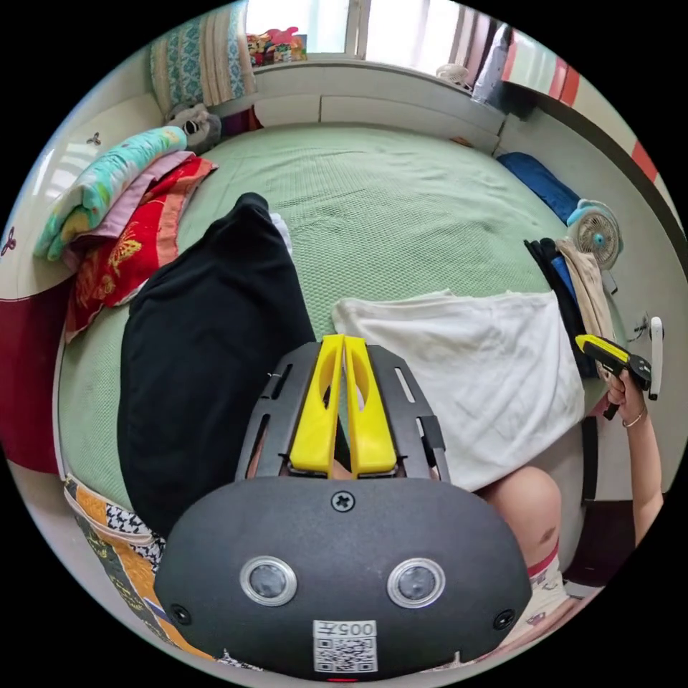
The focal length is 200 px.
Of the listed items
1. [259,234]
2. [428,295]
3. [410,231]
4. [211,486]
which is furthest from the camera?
[410,231]

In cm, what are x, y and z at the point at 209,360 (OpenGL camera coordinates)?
(-17.4, -1.4, -21.9)

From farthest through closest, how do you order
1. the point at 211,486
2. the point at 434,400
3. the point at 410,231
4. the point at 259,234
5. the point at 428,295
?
the point at 410,231 > the point at 428,295 > the point at 434,400 > the point at 259,234 > the point at 211,486

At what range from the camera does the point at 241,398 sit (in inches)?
8.52

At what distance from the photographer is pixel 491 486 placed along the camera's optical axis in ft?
0.919

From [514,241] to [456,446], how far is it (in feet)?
2.044

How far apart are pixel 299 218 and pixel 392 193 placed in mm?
283

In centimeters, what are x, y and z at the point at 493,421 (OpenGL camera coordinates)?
(25.7, -12.7, -28.8)

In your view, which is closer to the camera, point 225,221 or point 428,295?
point 225,221

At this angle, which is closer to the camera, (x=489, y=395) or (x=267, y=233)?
(x=267, y=233)

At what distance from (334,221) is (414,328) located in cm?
29.7

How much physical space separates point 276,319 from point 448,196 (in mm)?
663

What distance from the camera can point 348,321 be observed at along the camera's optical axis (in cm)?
31.6

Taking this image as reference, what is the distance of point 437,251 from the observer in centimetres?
38.9

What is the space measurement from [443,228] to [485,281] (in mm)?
166

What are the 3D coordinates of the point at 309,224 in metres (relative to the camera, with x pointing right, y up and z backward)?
(-0.084, 0.275, -0.391)

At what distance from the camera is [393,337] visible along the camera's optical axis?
319 mm

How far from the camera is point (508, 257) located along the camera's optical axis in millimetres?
410

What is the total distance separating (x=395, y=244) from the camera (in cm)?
38.0

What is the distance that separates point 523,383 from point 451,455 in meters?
0.209

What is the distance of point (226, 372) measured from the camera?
219 mm

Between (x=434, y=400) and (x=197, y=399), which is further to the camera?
(x=434, y=400)

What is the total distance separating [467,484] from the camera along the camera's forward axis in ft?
0.870
